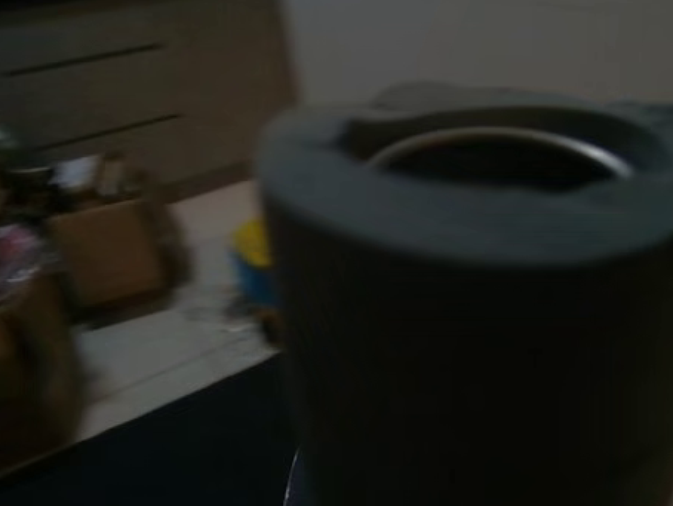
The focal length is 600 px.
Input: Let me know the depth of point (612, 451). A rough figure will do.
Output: I'd estimate 8 cm.
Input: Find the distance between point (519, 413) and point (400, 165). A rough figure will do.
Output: Approximately 4 cm.
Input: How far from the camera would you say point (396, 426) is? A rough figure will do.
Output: Estimated at 7 cm.
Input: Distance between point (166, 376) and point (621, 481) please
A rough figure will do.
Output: Just about 115 cm.
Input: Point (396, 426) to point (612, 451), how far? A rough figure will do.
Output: I'd say 4 cm.
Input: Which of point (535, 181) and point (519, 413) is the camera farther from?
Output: point (535, 181)
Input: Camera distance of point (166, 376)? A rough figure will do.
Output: Roughly 117 cm.
